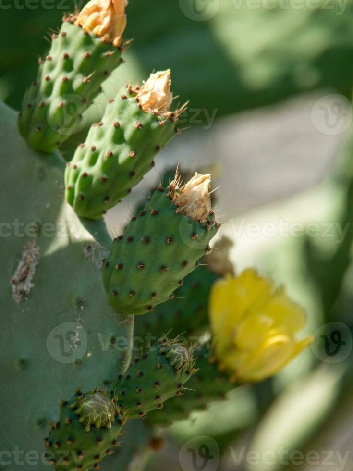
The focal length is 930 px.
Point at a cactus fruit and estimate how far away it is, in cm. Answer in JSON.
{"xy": [121, 146], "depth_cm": 41.6}
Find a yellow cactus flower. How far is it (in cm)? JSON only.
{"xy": [254, 326], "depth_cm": 47.4}
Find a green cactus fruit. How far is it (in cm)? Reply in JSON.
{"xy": [65, 85], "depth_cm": 44.2}
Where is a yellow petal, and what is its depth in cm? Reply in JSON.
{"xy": [268, 358], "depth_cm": 47.6}
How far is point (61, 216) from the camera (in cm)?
44.5
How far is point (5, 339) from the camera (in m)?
0.421
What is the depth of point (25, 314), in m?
0.428
